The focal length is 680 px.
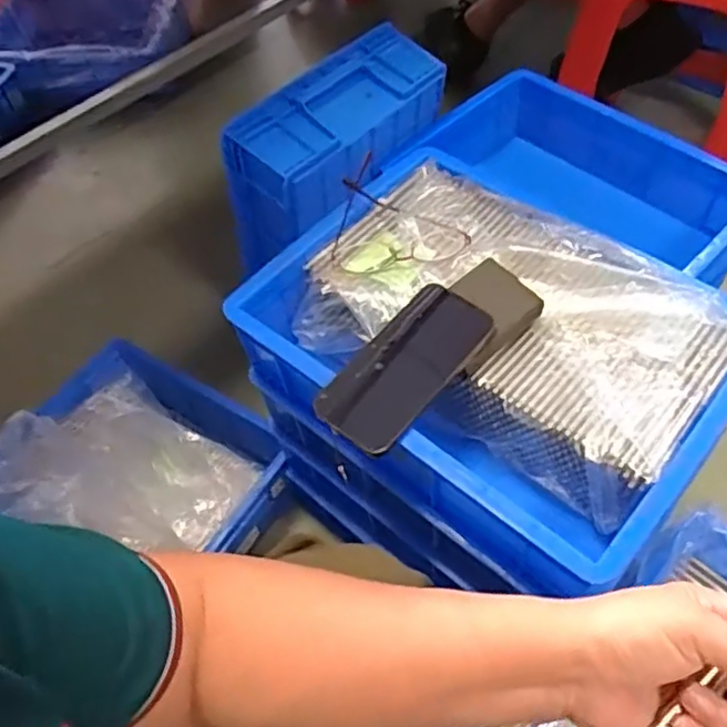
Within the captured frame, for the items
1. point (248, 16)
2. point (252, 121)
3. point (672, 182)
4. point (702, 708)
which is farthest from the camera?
point (248, 16)

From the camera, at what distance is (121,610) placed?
291 mm

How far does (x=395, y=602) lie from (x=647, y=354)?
13.71 inches

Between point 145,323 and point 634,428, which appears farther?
point 145,323

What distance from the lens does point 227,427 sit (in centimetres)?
92.6

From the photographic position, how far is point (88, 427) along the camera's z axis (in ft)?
2.925

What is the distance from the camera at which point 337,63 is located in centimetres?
84.6

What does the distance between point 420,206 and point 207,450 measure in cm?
40.9

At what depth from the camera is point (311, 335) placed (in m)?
0.679

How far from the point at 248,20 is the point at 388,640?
1.367m

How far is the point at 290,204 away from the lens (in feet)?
2.743

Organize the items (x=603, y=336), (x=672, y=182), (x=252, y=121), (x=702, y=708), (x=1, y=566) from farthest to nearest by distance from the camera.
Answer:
1. (x=672, y=182)
2. (x=252, y=121)
3. (x=603, y=336)
4. (x=702, y=708)
5. (x=1, y=566)

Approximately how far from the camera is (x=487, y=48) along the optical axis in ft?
4.879

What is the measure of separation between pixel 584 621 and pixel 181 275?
1.078 meters

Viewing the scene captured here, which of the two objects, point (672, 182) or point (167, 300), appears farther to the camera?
point (167, 300)

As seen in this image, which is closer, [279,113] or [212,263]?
[279,113]

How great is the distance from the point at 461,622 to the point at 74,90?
141.0cm

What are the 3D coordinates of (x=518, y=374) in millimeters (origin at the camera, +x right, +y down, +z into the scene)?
(136, 9, 592)

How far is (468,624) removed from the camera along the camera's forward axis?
13.64 inches

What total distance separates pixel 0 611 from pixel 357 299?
0.443m

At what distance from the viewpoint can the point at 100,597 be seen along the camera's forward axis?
0.283 metres

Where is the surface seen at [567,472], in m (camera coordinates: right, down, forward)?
(0.175, 0.093, 0.573)

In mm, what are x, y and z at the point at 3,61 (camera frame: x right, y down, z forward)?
(-693, -584, 1372)
